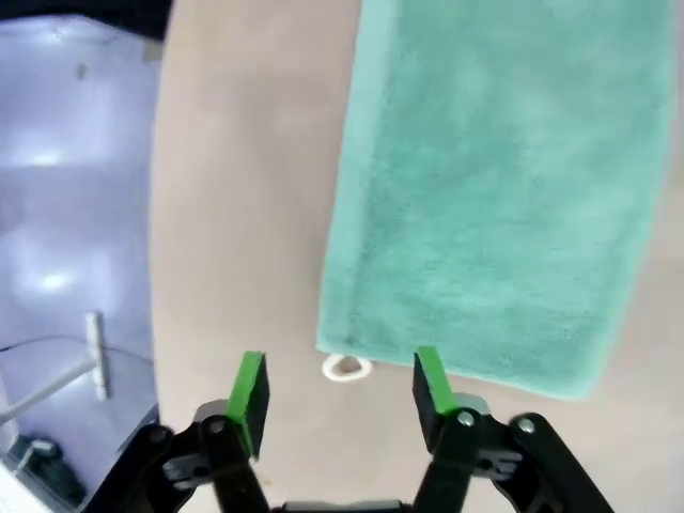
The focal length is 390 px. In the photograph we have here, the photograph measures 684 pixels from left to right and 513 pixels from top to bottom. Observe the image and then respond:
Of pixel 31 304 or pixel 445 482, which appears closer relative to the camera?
pixel 445 482

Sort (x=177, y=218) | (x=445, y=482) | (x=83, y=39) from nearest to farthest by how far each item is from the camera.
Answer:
(x=445, y=482), (x=177, y=218), (x=83, y=39)

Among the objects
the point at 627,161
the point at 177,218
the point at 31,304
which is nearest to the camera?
the point at 627,161

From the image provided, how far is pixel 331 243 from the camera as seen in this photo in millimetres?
221

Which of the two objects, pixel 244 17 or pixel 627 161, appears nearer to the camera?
pixel 627 161

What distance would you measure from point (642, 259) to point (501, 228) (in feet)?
0.30

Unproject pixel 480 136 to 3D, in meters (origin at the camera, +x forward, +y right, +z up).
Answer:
(0.184, 0.072, 0.066)

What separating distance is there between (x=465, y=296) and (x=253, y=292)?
0.429ft

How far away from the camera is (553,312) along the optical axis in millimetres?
197

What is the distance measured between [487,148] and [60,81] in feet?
6.42

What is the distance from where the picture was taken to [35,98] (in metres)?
1.40

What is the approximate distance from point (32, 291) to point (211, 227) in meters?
2.25

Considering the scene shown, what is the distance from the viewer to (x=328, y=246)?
0.22 m

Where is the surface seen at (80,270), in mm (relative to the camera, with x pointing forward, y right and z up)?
(1533, -1215, -31)

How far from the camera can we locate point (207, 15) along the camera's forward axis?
8.06 inches

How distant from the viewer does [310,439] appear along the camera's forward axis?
0.868 ft

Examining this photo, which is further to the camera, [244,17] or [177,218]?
[177,218]

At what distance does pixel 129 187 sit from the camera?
133.3cm

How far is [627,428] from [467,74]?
0.25 m

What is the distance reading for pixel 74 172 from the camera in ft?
4.62

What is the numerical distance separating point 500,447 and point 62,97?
199.6 cm

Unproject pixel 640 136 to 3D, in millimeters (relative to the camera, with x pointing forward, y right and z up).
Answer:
(158, 163, 70)

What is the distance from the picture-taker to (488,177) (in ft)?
0.62
